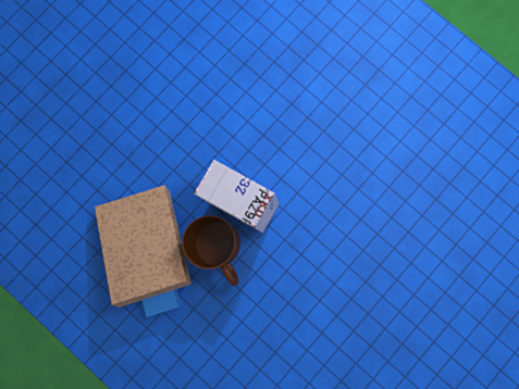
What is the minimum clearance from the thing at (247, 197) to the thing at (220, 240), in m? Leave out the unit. 0.010
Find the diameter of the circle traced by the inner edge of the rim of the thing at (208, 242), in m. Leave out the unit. 0.069
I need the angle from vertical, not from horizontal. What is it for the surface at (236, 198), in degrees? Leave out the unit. 90
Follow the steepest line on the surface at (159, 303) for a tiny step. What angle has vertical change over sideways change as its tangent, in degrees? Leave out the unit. 0
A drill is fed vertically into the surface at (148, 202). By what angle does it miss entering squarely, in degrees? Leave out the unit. 13
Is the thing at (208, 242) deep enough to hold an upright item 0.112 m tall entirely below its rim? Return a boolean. false
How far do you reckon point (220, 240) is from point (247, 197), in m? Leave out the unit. 0.135
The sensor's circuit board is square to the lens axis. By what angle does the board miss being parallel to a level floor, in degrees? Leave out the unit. 9
